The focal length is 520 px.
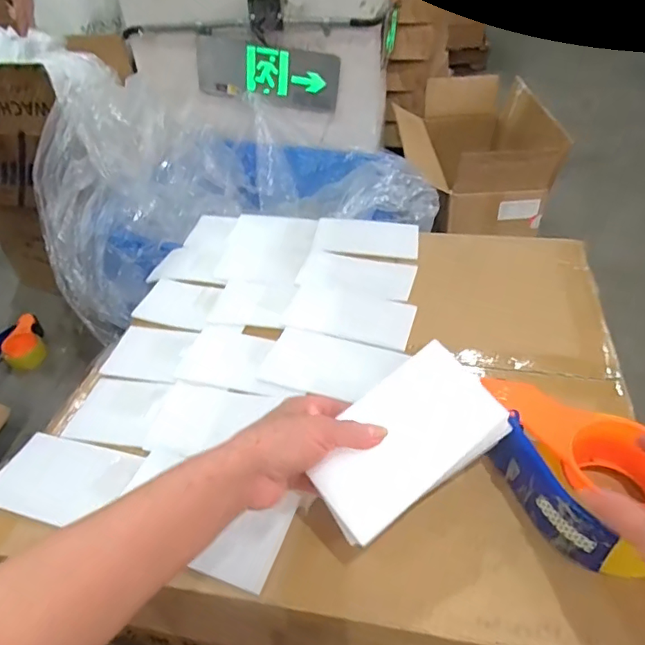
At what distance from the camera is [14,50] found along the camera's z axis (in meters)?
1.405

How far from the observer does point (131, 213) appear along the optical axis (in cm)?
111.5

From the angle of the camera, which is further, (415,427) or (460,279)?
(460,279)

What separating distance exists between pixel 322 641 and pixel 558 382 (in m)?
0.315

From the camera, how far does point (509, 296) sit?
61.7cm

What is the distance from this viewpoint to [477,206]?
1.343 meters

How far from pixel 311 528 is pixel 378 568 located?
58 millimetres

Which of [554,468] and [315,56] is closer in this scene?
[554,468]

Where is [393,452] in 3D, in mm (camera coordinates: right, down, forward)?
(51, 93, 375)

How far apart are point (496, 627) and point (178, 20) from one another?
1.447m

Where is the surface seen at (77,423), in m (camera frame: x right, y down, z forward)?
(-0.246, 0.101, 0.528)

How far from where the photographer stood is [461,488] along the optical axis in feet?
1.385

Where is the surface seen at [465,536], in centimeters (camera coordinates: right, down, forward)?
(10.8, 16.2, 39.7)

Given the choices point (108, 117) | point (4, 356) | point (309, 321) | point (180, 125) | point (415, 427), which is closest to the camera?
point (415, 427)

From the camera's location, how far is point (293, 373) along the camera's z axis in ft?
1.811

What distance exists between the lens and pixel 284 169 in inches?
53.50

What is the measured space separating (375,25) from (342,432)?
47.59 inches

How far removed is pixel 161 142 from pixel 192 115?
172 millimetres

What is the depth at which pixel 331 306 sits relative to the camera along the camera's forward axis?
2.048ft

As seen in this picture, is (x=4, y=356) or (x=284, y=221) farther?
(x=4, y=356)

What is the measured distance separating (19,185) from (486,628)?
150.0cm

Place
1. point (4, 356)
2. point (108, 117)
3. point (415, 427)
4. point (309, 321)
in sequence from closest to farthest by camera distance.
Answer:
1. point (415, 427)
2. point (309, 321)
3. point (108, 117)
4. point (4, 356)

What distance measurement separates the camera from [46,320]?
5.497ft
